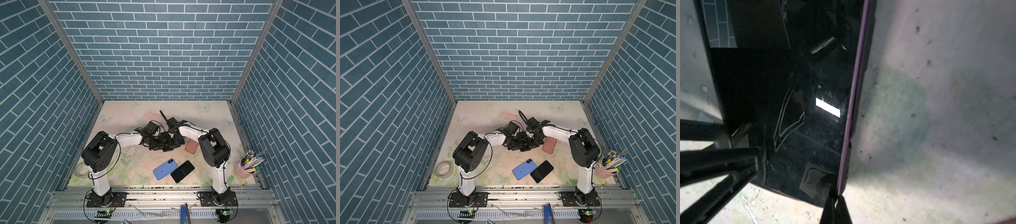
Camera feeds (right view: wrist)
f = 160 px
Query: Is the purple-edged phone at (788,86) leftward or rightward of the gripper?
Result: left
Query: How far forward, along the gripper's axis, is the purple-edged phone at (788,86) from the tips of the jaws (cm)?
Result: approx. 1.7 cm
Query: I want to point straight at the purple-edged phone at (788,86). In my camera view, up or down?
Result: up
